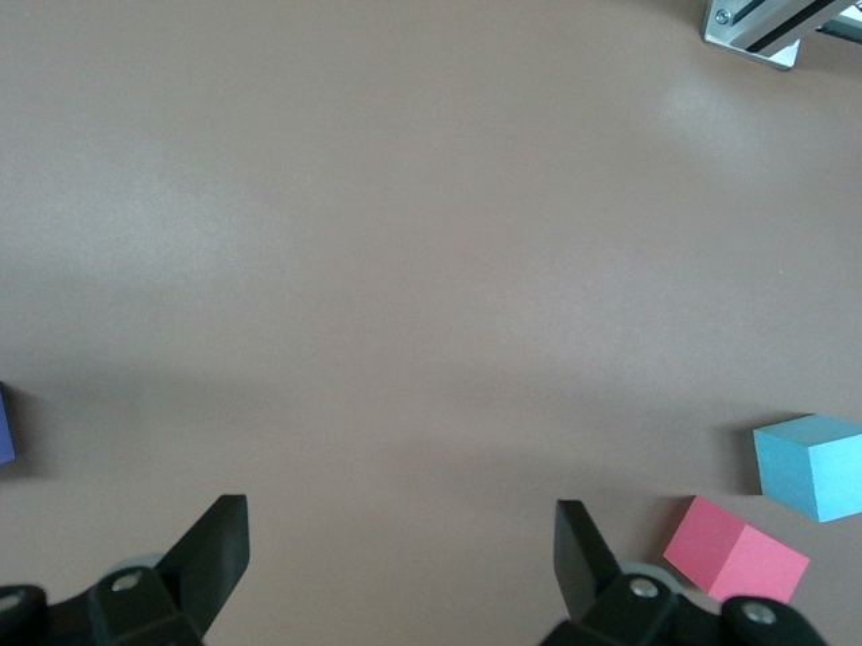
**please estimate depth for the light blue block seen at 810,456
(A) 15.0 inches (B) 87.8 inches (C) 27.0 inches (D) 48.7 inches**
A

**What's the actual width across the pink matte foam cube?
(A) 9.1 inches (B) 2.3 inches (C) 4.5 inches**
B

